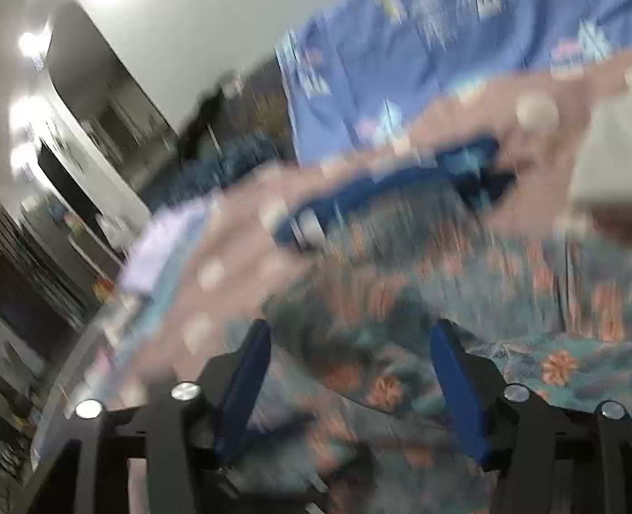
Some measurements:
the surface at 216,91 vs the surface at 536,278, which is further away surface at 216,91
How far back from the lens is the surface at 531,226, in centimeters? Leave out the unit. 26.2
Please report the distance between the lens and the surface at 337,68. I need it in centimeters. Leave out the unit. 97.6
